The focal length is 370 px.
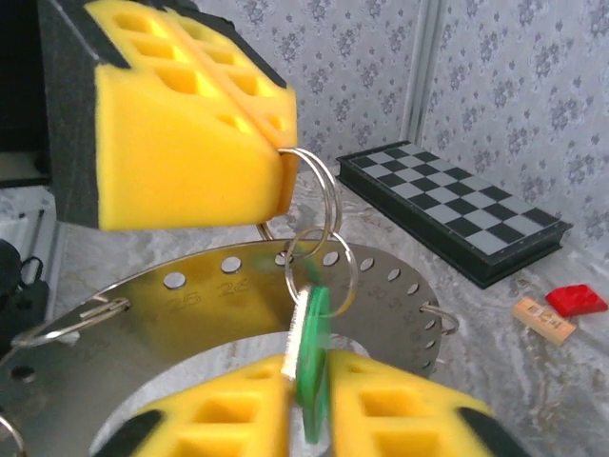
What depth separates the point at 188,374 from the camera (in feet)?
1.272

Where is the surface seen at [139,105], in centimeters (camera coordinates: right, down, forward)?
(-3.0, -2.3, 6.8)

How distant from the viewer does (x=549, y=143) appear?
1.934 feet

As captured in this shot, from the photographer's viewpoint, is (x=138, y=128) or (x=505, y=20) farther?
(x=505, y=20)

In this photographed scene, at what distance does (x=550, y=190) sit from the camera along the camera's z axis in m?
0.605

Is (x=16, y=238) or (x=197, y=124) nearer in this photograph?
(x=197, y=124)

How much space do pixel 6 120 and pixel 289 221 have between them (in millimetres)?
513

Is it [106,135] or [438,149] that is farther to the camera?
[438,149]

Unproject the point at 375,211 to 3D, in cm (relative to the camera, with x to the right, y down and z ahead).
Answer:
(11.9, -2.9, 63.8)

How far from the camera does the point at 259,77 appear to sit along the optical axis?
0.096 m

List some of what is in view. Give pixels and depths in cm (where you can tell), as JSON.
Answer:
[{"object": "small silver split ring", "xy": [355, 271]}, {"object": "keyring", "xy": [306, 360]}, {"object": "key", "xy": [313, 328], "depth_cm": 7.7}]

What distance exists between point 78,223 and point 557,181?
2.244ft

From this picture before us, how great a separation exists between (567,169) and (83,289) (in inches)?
28.63

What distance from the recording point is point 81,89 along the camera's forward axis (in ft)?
0.242

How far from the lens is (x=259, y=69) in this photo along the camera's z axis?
0.100 meters

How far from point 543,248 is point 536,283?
2.46 inches

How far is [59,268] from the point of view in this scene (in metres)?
0.524

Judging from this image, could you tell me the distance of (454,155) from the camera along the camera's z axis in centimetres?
78.6
